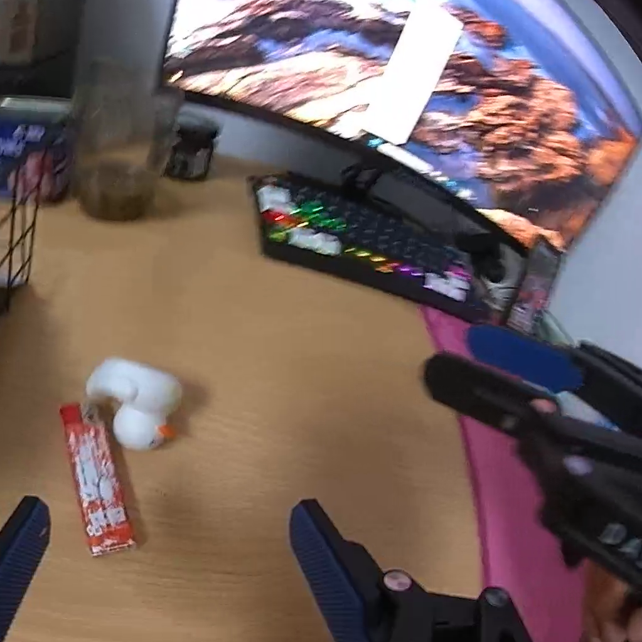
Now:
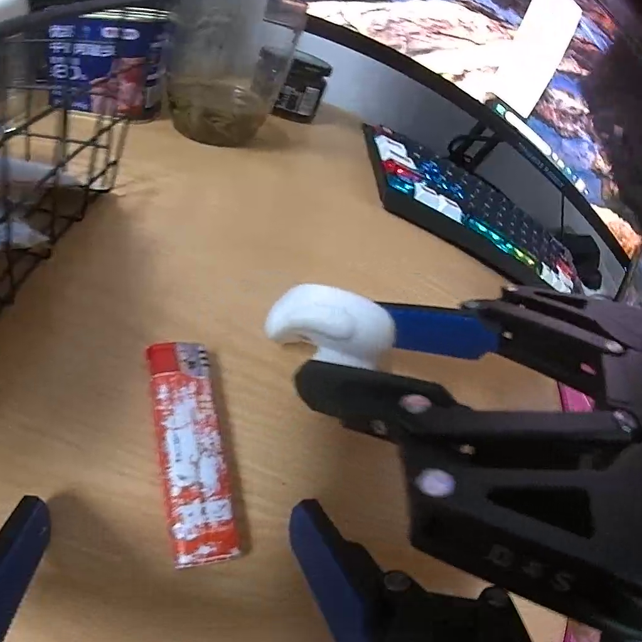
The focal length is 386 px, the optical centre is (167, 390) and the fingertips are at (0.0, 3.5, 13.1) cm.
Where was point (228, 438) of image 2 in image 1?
[121, 465]
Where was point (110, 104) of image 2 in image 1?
[25, 193]
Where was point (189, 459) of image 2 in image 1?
[92, 482]
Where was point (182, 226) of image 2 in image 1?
[88, 304]
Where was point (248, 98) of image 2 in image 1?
[139, 178]
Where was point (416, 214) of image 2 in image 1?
[295, 256]
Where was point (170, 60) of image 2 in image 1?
[73, 150]
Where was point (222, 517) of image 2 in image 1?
[118, 519]
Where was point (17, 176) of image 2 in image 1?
out of view
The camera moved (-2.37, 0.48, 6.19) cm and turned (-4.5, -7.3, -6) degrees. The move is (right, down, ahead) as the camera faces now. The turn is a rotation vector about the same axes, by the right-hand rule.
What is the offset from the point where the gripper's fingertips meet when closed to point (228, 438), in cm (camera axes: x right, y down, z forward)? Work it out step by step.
In image 1: (121, 465)
Lens distortion: small
Corrected for the turn = (121, 465) rotated by (4.5, 7.3, 6) degrees = (165, 431)
Parallax in x = 165 - 228 = -63 px
Pixels from centre = 165 - 167 = -2 px
Depth = (focal length · move right - pixels from centre · move ahead) / parallax = (386 · (-2.37) - (-2) · 6.19) / (-63) = (-914.82 - (-12.38)) / (-63) = -902.44 / (-63) = 14.3 cm
Right of the camera = (x - centre x) · depth / focal length = (228 - 167) · 14.3 / 386 = 2.3 cm
Down from the camera = (y - centre y) · depth / focal length = (438 - 390) · 14.3 / 386 = 1.8 cm
From the fingertips = (right, down, depth) - fingertips = (2.3, 1.8, 14.3) - (0.0, 3.5, 13.1) = (2.3, -1.7, 1.2) cm
Would the fingertips close on that exact spot? no
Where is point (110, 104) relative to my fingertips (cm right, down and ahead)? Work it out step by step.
In image 1: (25, 193)
Lens distortion: too large to triangulate
Estimated depth ≈ 22.3 cm
Right of the camera ≈ -4.2 cm
Down from the camera ≈ -20.9 cm
From the fingertips = (right, down, depth) - fingertips = (-4.2, -20.9, 22.3) - (0.0, 3.5, 13.1) = (-4.2, -24.4, 9.2) cm
Would the fingertips close on that exact spot? no
